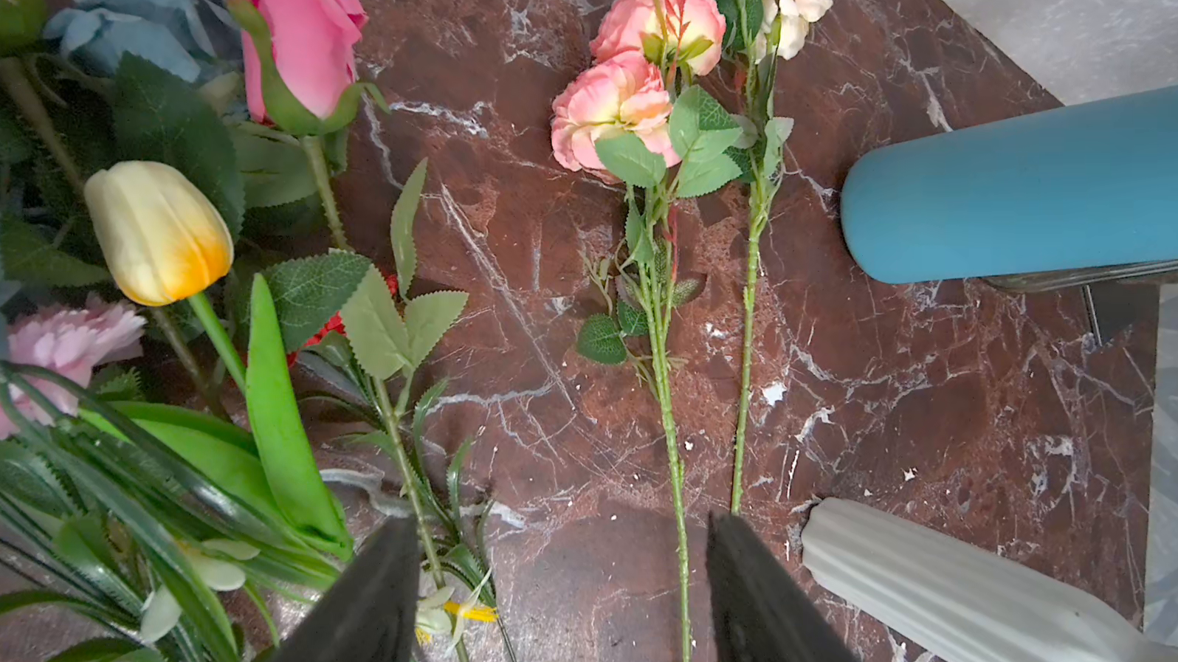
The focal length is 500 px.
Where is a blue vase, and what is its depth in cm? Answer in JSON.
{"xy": [1139, 177], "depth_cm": 24.0}
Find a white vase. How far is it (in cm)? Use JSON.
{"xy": [1032, 635], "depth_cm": 23.4}
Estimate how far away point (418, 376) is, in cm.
26.0
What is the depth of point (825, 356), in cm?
37.5
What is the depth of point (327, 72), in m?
0.183
